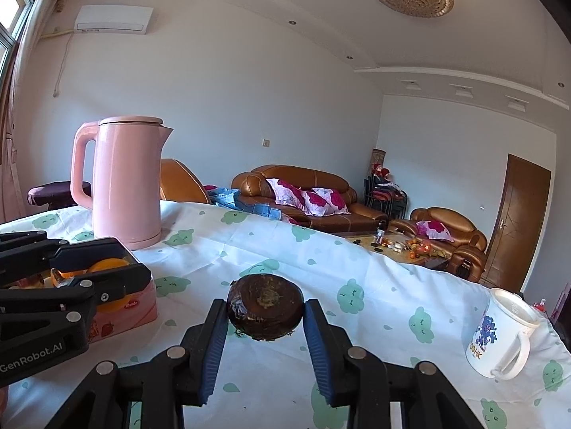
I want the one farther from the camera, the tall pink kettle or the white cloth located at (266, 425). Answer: the tall pink kettle
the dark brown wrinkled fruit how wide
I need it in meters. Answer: approximately 0.037 m
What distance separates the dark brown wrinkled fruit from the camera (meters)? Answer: approximately 0.111 m
